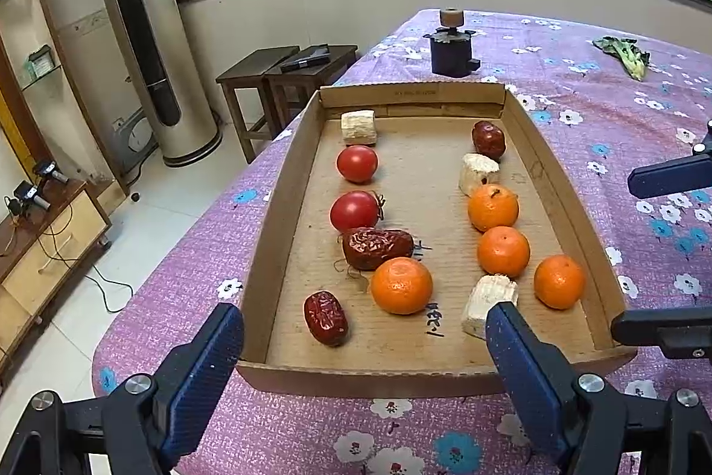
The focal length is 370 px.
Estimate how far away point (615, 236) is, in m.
0.235
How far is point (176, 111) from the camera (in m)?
1.733
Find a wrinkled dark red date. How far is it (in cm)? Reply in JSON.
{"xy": [323, 314], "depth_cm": 19.3}
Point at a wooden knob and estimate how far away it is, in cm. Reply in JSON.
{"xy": [451, 17], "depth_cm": 44.2}
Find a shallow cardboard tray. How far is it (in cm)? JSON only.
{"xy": [424, 123], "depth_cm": 37.8}
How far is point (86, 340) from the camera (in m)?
1.069
